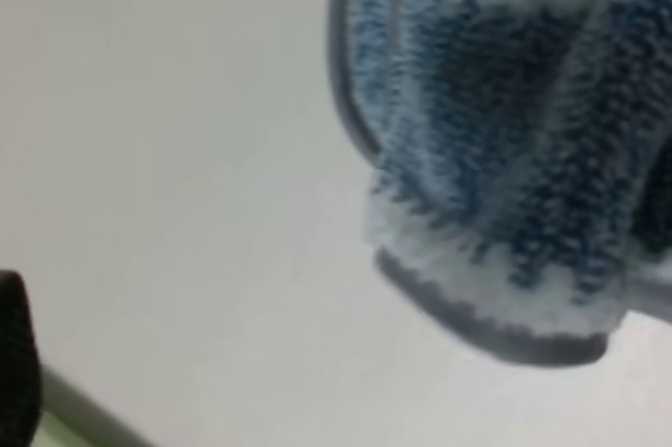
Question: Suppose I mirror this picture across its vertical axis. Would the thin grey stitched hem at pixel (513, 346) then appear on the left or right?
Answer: left

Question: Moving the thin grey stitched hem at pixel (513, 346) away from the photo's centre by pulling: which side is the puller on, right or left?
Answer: right

